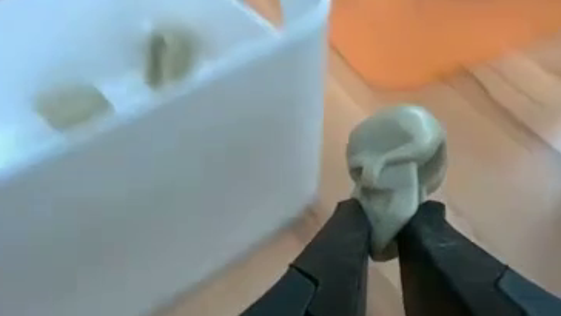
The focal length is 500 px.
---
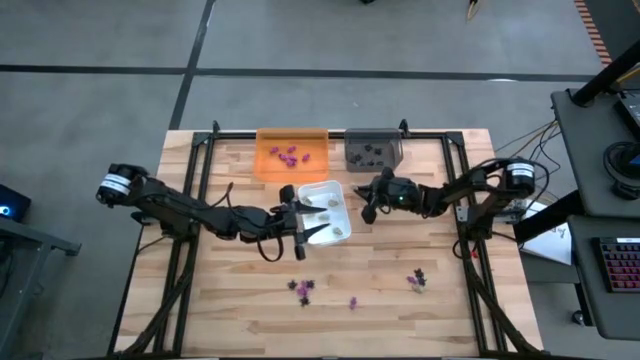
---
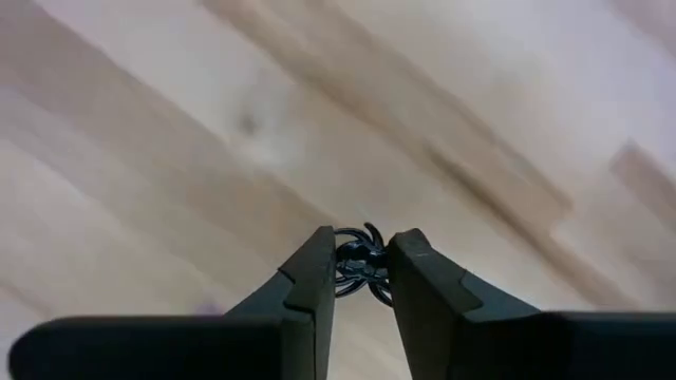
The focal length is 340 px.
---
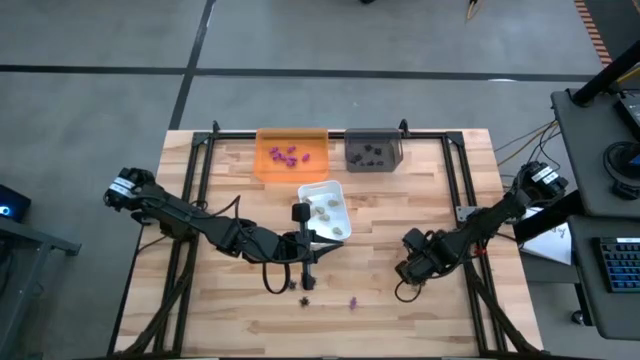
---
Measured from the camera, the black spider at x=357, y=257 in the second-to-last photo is 0.11 m away.
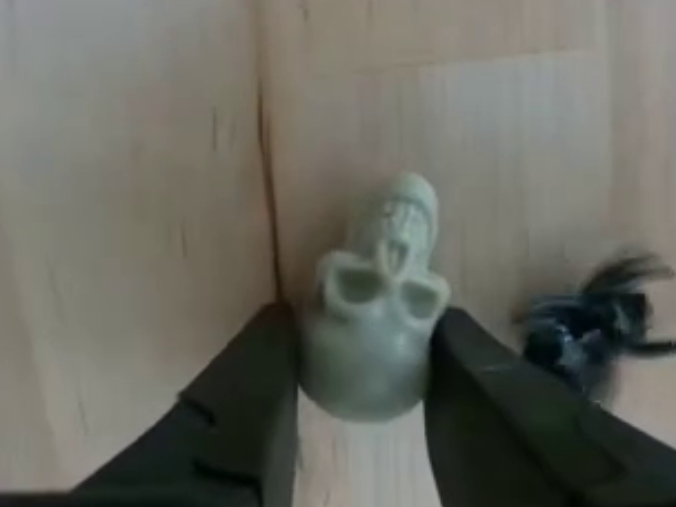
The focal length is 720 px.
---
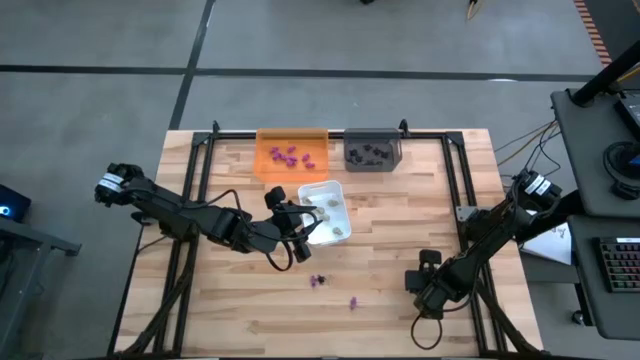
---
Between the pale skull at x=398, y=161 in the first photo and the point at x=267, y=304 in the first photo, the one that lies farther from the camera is the pale skull at x=398, y=161 in the first photo.
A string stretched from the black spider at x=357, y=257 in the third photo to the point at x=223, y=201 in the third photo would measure 0.05 m.
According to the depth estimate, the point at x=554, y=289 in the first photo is 0.15 m from the camera.
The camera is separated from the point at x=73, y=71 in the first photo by 0.24 m.
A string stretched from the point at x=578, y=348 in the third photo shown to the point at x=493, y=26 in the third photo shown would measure 0.11 m.
